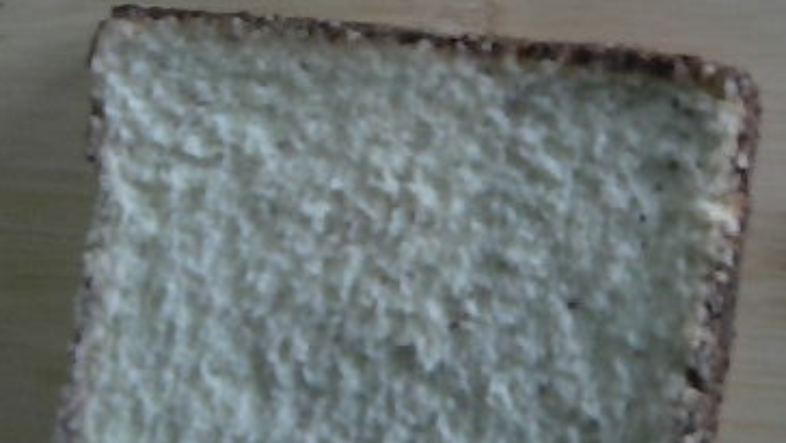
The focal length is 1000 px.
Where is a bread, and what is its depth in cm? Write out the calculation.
Pixel: (402, 336)
Opposite edges: (78, 301), (726, 360)
Size in pixels = sqrt((726 - 78)^2 + (360 - 301)^2) = 651 px
True size: about 9.1 cm
Depth = focal length * true size / size in pixels = 1000 * 9.1 / 651 = 14.0 cm
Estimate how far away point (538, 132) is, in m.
0.137
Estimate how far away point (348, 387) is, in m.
0.136
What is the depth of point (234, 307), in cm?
13.9
